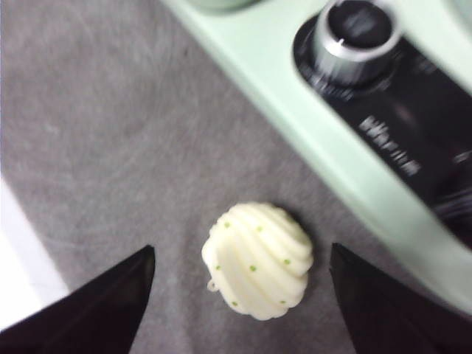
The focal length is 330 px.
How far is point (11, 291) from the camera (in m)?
0.194
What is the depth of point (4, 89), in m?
0.228
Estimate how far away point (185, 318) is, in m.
0.182
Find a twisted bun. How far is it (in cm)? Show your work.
Pixel: (258, 259)
Edge pixels: (238, 312), (276, 206)
Apparent size = √((276 - 238)² + (312 - 206)²) = 113 px
Actual size ≈ 5.5 cm
Distance = focal length × actual size / apparent size = 330 × 5.5 / 113 = 16.1 cm
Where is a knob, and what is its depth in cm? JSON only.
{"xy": [356, 37], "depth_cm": 13.2}
